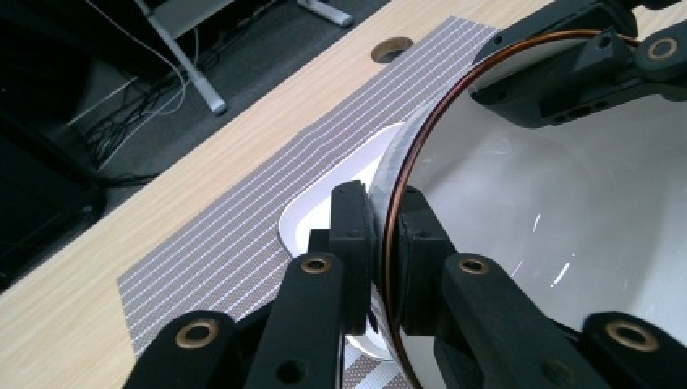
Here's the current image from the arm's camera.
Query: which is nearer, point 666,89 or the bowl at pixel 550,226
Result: Point 666,89 is closer.
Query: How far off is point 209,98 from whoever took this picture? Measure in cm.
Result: Close to 167.8 centimeters.
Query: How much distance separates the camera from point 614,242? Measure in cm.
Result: Its depth is about 12.8 centimeters.
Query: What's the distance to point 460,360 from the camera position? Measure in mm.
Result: It's 61 millimeters away.
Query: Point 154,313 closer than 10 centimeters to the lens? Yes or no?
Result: no
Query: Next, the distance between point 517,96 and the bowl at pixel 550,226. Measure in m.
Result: It's about 0.067 meters.
